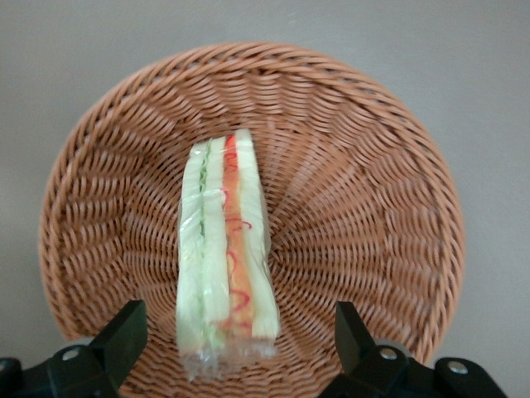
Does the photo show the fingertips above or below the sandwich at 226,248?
below
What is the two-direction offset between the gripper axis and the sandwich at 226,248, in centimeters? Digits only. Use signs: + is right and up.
[-0.9, 2.7]
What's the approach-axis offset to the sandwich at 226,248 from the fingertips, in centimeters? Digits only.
1.1
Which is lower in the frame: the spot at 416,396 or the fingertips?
the spot at 416,396
